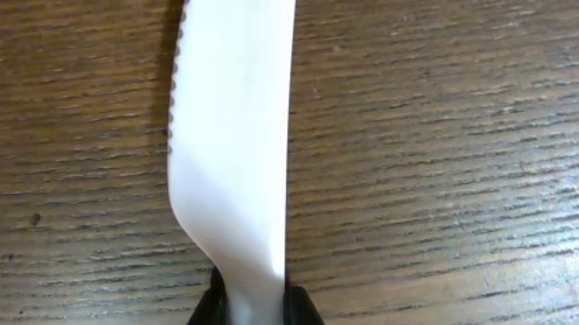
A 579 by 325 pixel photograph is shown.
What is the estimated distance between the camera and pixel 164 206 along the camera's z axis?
0.091 metres

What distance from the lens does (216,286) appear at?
3.76 inches

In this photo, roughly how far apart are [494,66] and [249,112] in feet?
0.157

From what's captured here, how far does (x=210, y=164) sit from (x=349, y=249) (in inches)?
1.41

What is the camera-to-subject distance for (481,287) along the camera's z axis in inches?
4.05

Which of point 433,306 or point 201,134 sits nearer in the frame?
point 201,134

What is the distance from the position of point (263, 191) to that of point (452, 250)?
0.044 metres

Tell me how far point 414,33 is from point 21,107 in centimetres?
7.6

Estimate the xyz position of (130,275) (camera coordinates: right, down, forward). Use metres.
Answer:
(-0.035, 0.025, 0.095)

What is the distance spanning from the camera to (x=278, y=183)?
8.8 centimetres

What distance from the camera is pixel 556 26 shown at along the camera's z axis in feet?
0.284

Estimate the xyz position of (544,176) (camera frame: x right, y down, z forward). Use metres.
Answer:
(0.053, 0.003, 0.096)

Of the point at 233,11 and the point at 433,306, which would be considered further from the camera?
the point at 433,306

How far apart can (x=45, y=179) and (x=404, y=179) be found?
73mm

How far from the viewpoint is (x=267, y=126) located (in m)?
0.084

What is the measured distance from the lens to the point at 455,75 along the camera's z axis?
8.8 cm

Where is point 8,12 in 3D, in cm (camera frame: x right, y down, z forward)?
(-5.1, -2.7, 7.7)

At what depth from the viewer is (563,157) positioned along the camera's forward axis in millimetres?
95

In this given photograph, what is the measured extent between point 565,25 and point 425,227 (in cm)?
4.8

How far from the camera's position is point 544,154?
9.4 cm
